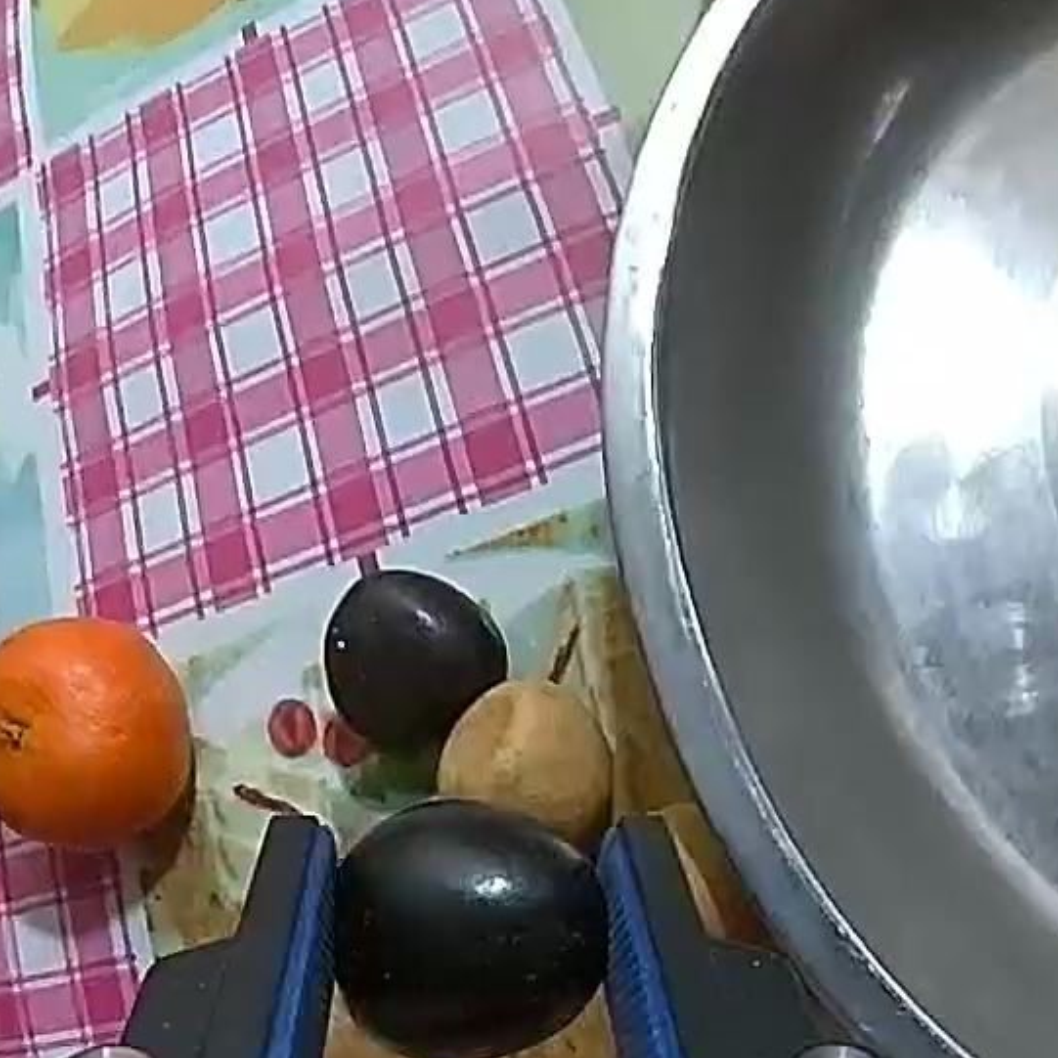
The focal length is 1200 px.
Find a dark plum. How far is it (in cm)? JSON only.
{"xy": [460, 951], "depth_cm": 11.0}
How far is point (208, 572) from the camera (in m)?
0.215
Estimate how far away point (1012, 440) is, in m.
0.166
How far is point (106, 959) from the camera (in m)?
0.203
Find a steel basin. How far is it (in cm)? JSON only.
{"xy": [656, 294], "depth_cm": 16.0}
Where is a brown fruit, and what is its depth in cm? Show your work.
Pixel: (523, 759)
Edge pixels: (458, 724), (610, 779)
Apparent span = sqrt((610 - 458)^2 + (779 - 724)^2) = 162 px
Physical span: about 2.3 cm
Depth = focal length * physical span / apparent span = 1200 * 2.3 / 162 = 17.0 cm
